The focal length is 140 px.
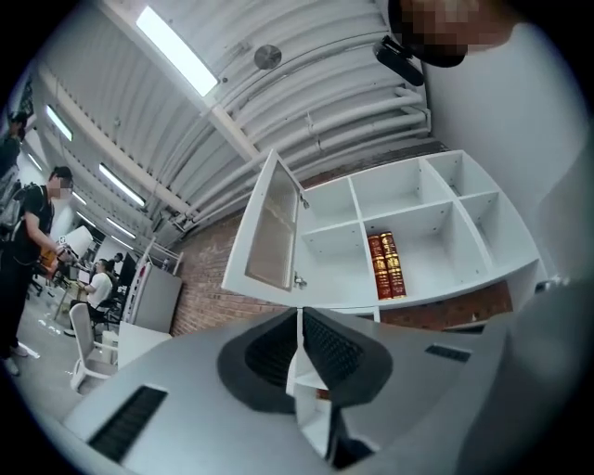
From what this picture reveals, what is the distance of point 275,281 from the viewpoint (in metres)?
0.423

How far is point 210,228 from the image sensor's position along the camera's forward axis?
2.229 m

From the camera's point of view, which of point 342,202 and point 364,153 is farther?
point 364,153

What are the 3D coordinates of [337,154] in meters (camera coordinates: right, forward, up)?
(0.371, 1.180, 0.786)

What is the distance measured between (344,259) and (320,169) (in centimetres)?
104.9

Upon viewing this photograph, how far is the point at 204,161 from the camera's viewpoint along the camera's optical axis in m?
1.688

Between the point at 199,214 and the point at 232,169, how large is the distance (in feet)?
3.190

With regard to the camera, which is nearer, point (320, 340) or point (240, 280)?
point (320, 340)

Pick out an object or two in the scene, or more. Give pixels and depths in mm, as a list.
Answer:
- door (270,232): 464 mm

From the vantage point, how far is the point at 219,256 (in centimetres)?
157.7

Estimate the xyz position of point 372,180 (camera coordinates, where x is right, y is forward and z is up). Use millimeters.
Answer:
(415, 695, 320)

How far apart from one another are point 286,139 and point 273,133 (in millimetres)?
454

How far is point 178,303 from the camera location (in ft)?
5.172

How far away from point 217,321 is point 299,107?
223.6 cm

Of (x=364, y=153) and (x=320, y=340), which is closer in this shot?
(x=320, y=340)

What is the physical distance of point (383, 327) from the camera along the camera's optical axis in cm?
6.5

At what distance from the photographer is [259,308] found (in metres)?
0.935

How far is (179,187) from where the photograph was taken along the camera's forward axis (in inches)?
82.49
